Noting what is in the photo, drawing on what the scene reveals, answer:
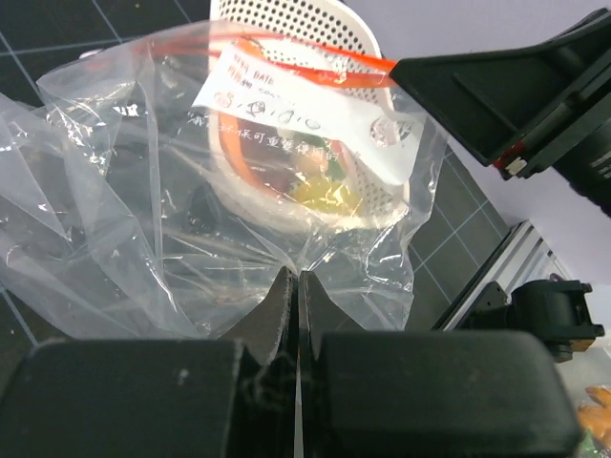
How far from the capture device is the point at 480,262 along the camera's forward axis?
59.6cm

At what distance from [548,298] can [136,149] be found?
1.455 feet

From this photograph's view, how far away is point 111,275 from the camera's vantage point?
0.283 m

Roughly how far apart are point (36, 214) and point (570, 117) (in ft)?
1.159

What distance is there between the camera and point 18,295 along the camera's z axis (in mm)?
290

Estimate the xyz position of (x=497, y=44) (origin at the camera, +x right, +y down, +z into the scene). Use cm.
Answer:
(31.5, -30.8, 61.1)

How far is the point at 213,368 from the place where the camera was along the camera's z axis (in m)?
0.032

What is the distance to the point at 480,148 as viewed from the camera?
21.2 cm

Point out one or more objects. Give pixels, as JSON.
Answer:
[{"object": "red-orange zipper", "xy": [329, 76]}, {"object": "white label", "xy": [305, 114]}]

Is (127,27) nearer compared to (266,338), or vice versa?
(266,338)

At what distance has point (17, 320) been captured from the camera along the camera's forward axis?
11.32 inches

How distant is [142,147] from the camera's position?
30.0cm

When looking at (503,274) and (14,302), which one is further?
(503,274)

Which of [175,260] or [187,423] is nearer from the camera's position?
[187,423]

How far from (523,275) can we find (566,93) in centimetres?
53.3

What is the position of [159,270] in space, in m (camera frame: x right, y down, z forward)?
(-0.112, 0.030, 0.287)

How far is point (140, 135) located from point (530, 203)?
0.674m

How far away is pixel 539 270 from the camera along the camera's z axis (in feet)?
2.179
